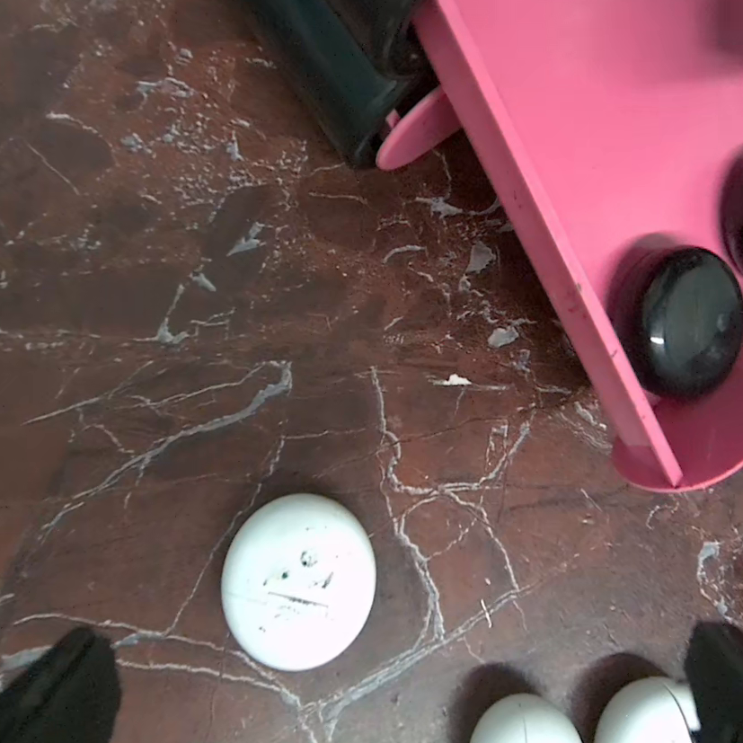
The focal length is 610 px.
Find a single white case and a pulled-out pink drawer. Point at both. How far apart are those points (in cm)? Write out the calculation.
Single white case: pixel (296, 582), depth ≈ 18.9 cm
Pulled-out pink drawer: pixel (614, 52), depth ≈ 20.7 cm
Offset in the image plane ≈ 19.4 cm
Depth offset = 20.7 − 18.9 = 1.8 cm
Straight-line distance = √(offset in the image plane² + depth offset²) = √(19.4² + 1.8²) = 19.5 cm
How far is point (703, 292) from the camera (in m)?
0.199
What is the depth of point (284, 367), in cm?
22.3
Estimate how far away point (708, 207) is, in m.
0.225
